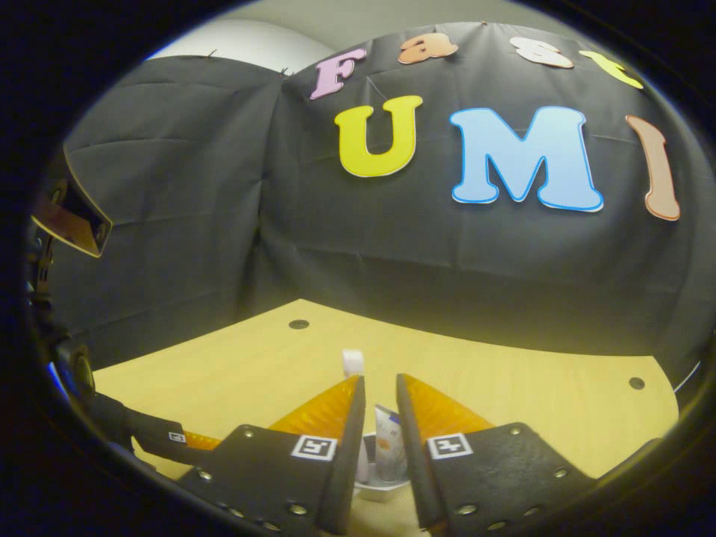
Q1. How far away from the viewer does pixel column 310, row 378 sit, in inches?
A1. 13.6 inches

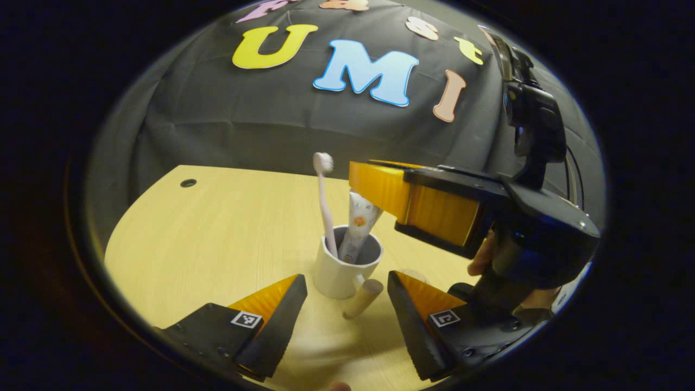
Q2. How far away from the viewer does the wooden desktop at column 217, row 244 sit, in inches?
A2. 9.2 inches

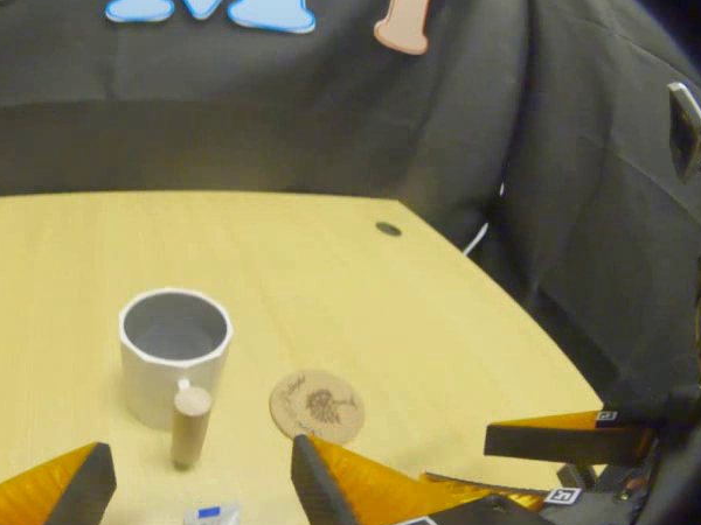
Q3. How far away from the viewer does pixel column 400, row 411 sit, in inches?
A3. 13.8 inches

